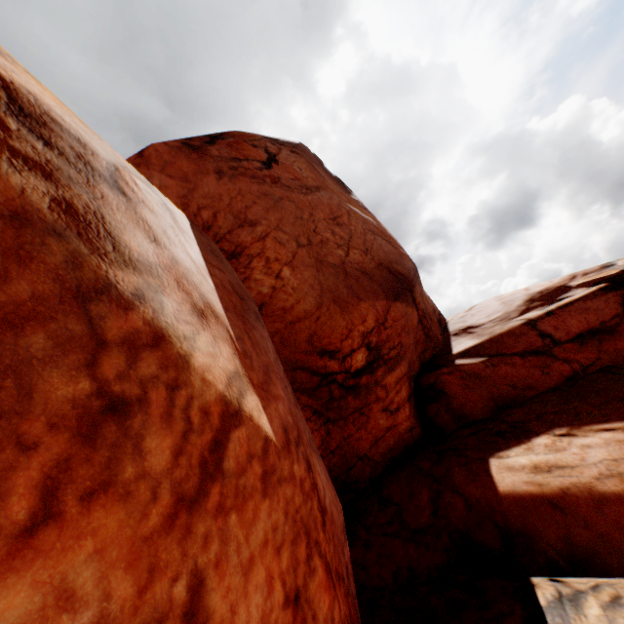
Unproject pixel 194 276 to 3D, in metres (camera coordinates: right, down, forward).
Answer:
(-1.14, -0.35, 3.03)

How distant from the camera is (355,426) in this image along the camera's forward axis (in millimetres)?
8516

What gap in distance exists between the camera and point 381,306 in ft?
29.2

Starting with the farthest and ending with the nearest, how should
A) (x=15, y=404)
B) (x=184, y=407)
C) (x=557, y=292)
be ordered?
1. (x=557, y=292)
2. (x=184, y=407)
3. (x=15, y=404)

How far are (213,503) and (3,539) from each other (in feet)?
3.48

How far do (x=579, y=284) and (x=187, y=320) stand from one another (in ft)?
44.0

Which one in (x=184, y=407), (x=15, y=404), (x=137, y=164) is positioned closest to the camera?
(x=15, y=404)

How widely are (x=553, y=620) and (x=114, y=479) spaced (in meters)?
5.68

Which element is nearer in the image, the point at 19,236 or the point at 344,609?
the point at 19,236

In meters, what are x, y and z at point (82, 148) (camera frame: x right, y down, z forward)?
(-1.60, -1.14, 2.17)

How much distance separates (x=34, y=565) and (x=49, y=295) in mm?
1035

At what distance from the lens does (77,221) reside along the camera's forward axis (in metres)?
1.67

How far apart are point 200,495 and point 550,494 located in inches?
276

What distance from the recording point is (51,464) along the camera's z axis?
124 cm

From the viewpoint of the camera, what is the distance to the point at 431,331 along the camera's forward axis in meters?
11.2

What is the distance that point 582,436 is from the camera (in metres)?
6.88

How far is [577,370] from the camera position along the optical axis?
29.3 ft

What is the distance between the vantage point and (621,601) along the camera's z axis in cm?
407

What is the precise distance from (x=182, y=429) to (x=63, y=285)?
1006 mm

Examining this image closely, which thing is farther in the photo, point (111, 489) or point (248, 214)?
point (248, 214)

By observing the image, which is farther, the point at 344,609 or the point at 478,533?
the point at 478,533

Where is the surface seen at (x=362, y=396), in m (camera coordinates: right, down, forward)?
(1.35, 2.27, 8.41)

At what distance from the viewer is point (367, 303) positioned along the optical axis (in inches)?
338
